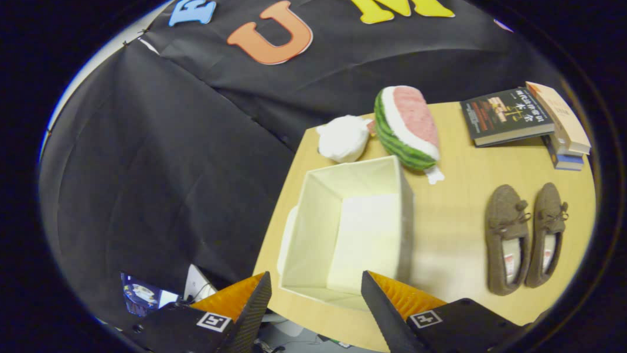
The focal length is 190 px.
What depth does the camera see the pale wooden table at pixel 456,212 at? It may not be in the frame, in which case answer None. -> About 303mm from the camera.
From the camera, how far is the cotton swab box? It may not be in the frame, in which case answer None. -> None
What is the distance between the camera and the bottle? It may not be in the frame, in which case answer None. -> None
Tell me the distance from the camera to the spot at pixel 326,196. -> About 437mm.
